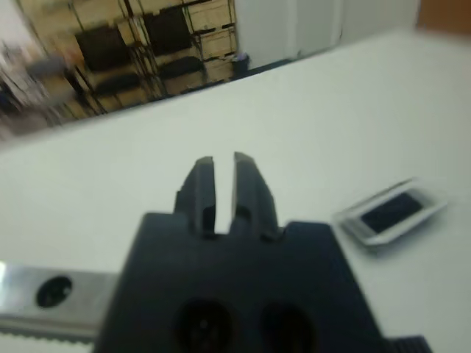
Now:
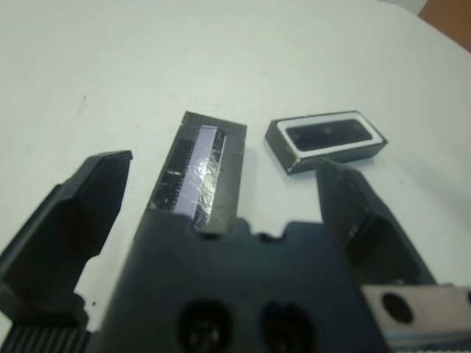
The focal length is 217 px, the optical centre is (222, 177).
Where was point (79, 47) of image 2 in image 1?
[171, 187]
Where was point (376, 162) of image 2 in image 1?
[446, 221]
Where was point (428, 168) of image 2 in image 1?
out of view
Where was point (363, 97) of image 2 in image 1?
[406, 155]
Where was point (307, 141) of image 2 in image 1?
[380, 226]
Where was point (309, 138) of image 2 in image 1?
[380, 222]
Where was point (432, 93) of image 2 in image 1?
[467, 125]
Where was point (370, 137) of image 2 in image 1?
[432, 204]
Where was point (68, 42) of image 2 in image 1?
[162, 185]
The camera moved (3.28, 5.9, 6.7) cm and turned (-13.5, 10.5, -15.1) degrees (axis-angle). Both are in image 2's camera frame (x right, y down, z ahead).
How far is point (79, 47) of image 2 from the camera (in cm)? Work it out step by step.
Match in image 1: (171, 187)
Lens distortion: small
With the camera's turn undone = (171, 187) rotated by (13.5, -10.5, 15.1) degrees = (131, 114)
Parallax in y = 114 - 47 = 67 px
Pixels from centre = 114 - 177 = -63 px
Depth = (focal length × move down - pixels from centre × move ahead) / parallax = (217 × 5.9 - (-63) × 6.7) / 67 = (1280.3 - (-422.1)) / 67 = 1702.4 / 67 = 25.4 cm
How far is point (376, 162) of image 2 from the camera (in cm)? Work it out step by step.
Match in image 1: (446, 221)
Lens distortion: too large to triangulate
Depth ≈ 21.3 cm
